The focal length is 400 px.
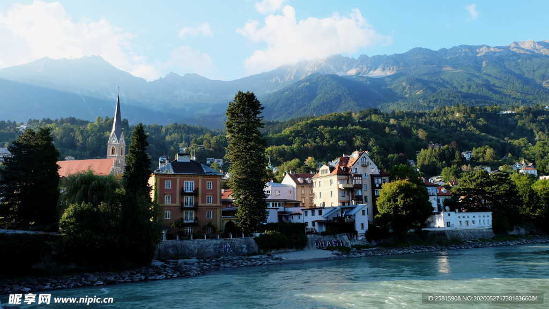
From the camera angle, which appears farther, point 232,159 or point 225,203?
point 225,203

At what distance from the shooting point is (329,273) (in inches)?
1391

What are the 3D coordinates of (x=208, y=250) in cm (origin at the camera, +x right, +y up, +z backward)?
(-728, -1067, -4456)

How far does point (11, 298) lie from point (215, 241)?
21.7m

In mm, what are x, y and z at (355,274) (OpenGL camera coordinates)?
(6929, -10267, -34281)

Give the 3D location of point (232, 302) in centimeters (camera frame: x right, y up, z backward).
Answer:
(-260, -915, -2481)

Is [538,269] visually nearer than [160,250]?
Yes

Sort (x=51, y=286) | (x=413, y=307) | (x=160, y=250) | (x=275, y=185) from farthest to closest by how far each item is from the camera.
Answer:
(x=275, y=185) > (x=160, y=250) > (x=51, y=286) > (x=413, y=307)

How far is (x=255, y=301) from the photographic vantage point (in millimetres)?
24922

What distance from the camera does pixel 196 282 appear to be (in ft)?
105

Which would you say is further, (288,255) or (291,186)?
(291,186)

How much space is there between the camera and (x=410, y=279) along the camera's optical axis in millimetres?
30906

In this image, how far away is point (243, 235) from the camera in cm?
4825

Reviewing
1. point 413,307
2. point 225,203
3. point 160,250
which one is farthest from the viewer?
point 225,203

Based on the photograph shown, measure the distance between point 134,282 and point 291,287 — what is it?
43.3 ft

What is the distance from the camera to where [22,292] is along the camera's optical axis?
93.7 ft

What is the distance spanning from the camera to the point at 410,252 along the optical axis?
5431 cm

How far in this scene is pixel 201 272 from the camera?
37.2 meters

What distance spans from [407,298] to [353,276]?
9.54 meters

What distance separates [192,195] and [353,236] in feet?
75.3

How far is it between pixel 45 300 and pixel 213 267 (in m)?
16.9

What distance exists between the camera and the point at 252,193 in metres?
50.0

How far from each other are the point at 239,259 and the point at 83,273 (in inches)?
621
